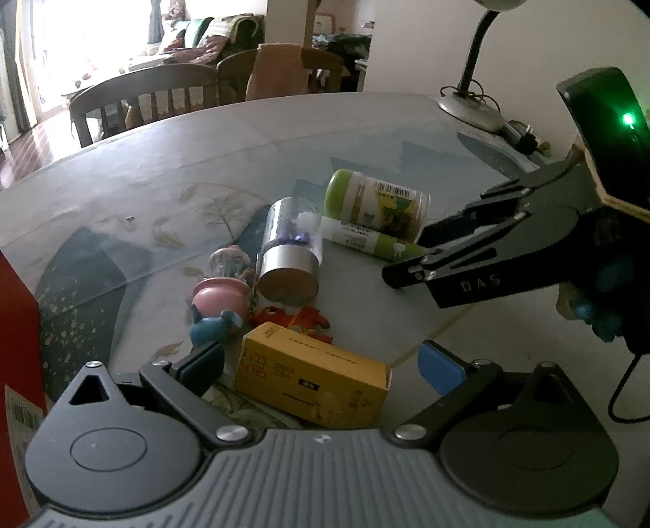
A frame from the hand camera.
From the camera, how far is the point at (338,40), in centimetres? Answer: 269.3cm from the camera.
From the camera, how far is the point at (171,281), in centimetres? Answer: 20.4cm from the camera.
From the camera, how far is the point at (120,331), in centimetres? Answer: 17.1cm from the camera.
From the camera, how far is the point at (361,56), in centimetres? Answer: 276.5cm from the camera.
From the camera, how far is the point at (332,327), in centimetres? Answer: 19.4cm from the camera.
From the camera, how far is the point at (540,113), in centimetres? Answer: 58.9cm from the camera.
